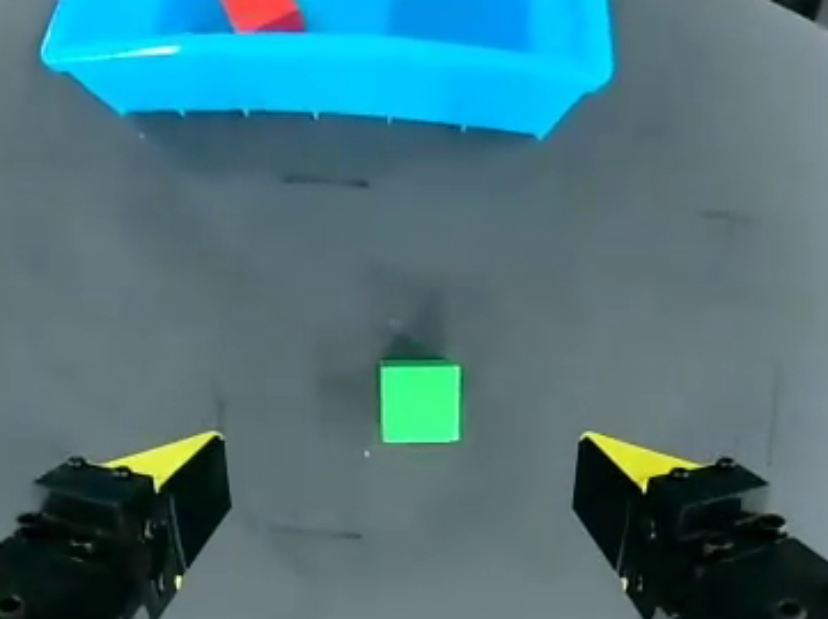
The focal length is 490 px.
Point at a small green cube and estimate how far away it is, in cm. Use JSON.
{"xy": [416, 390], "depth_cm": 17.3}
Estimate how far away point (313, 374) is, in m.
0.198
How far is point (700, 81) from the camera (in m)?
0.230
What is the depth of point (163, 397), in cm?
19.1
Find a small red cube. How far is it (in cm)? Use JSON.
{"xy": [258, 5], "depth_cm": 18.2}
